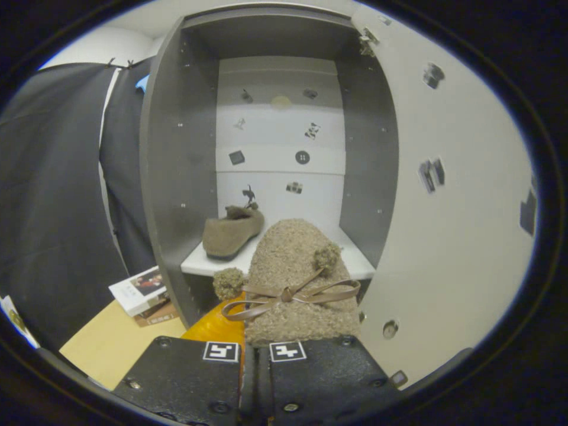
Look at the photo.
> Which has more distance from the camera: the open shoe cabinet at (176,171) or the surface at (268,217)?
The surface at (268,217)
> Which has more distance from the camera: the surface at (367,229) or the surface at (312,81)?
The surface at (312,81)
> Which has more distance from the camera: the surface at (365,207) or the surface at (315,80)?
The surface at (315,80)
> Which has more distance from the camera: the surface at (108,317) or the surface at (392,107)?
The surface at (108,317)
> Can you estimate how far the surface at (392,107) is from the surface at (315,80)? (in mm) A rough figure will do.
345 mm
